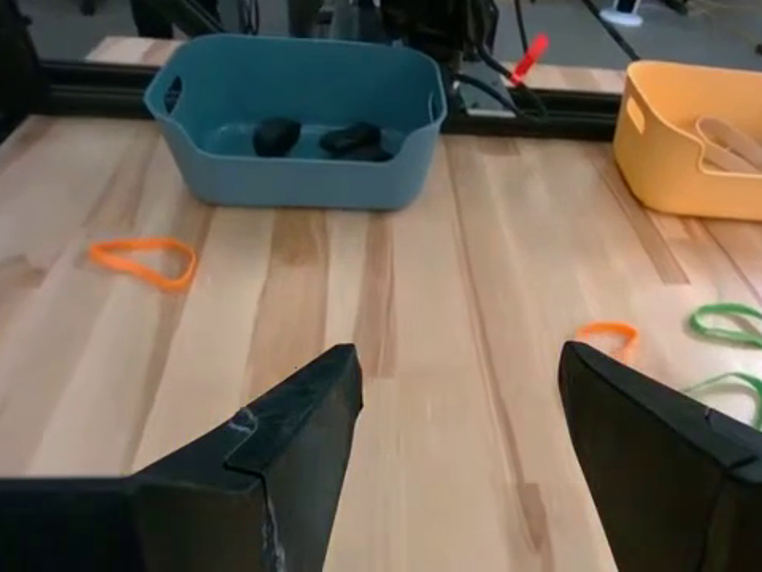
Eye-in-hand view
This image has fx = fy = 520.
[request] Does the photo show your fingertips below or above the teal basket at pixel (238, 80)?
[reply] Below
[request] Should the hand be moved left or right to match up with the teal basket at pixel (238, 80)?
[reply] Left
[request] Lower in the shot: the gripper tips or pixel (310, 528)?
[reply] Pixel (310, 528)
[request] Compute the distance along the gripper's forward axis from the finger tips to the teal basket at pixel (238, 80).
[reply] 374 millimetres
